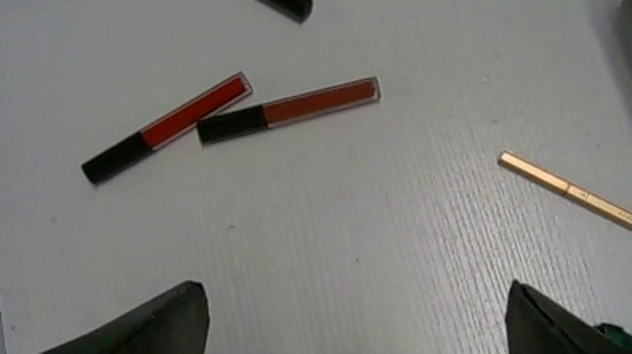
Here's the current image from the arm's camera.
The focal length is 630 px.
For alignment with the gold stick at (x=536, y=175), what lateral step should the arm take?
8.9 centimetres right
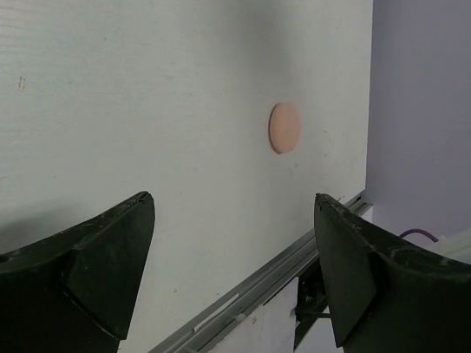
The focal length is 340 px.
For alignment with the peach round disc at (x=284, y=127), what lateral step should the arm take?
5.0 centimetres right
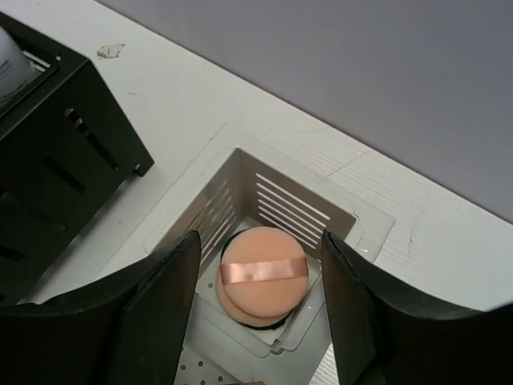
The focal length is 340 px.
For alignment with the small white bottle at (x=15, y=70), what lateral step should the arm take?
15.5 centimetres left
